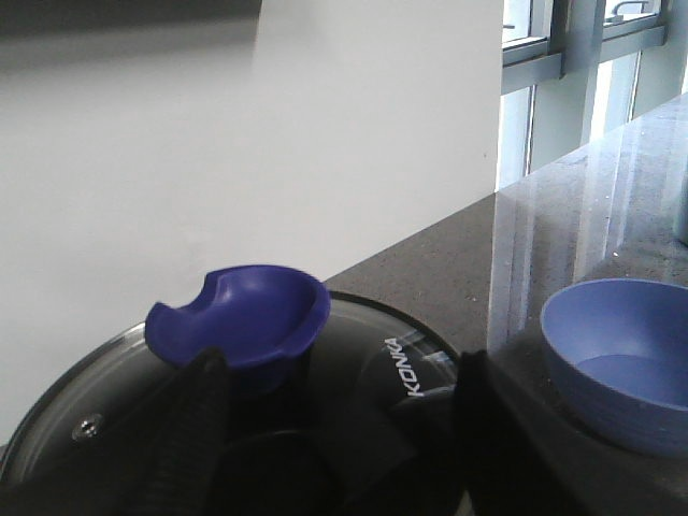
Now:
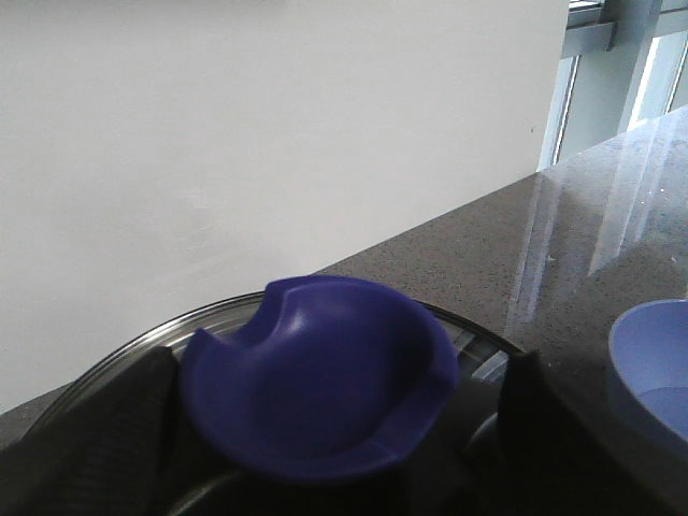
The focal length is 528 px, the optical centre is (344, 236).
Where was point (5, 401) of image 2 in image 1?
hidden
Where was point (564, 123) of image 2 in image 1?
[530, 147]
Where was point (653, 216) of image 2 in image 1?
[598, 220]
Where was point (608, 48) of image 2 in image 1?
[561, 77]
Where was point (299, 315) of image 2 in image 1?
moved
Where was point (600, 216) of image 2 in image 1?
[552, 224]
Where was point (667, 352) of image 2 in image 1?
[598, 325]
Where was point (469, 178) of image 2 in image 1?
[432, 201]
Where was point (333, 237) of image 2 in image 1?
[313, 261]
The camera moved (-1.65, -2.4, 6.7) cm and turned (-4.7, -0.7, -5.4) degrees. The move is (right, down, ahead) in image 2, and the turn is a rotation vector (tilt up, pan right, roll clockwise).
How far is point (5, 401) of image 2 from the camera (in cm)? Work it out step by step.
Match in image 1: hidden, so can't triangulate
Depth by eye ≈ 34.8 cm
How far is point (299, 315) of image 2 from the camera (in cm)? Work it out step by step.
Match in image 1: it moved, so can't triangulate
Depth by eye ≈ 13.6 cm
